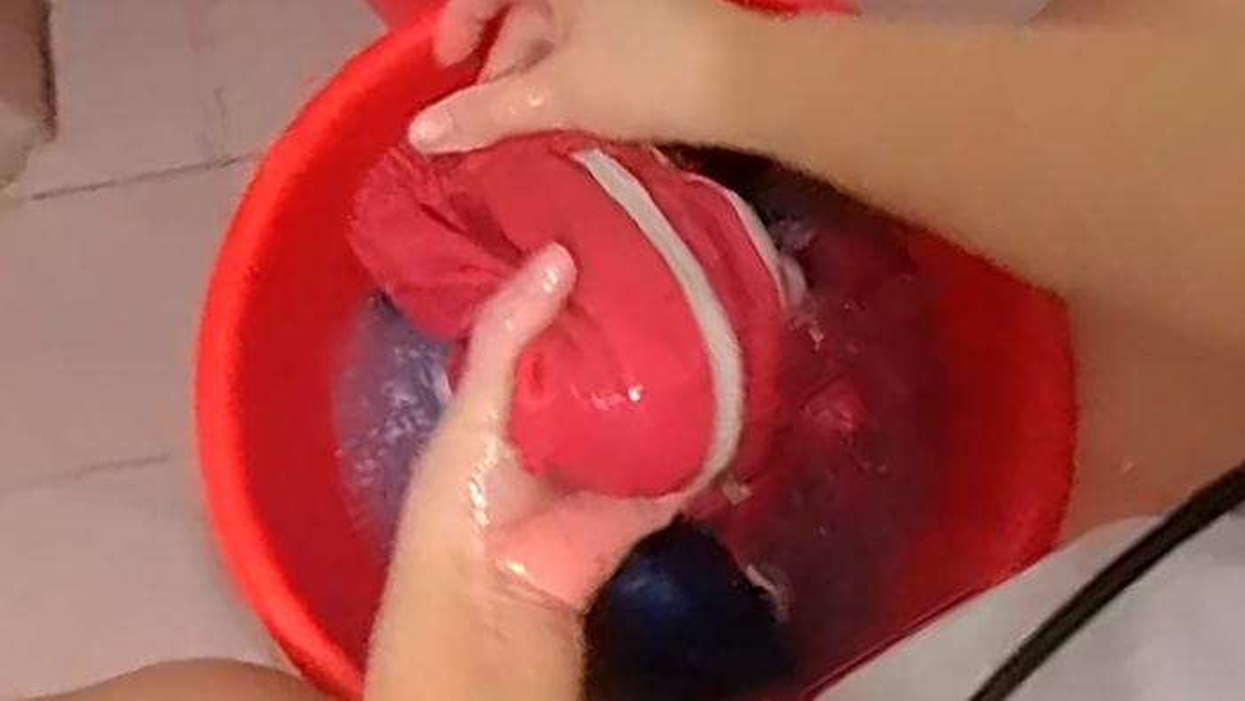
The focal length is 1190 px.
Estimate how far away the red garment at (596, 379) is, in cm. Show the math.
Edges: (368, 274), (802, 277)
Real size: about 14.0 cm
Size in the image = sqrt((802 - 368)^2 + (277 - 274)^2) = 434 px
Distance = focal length * real size / size in the image = 1190 * 14.0 / 434 = 38.4 cm
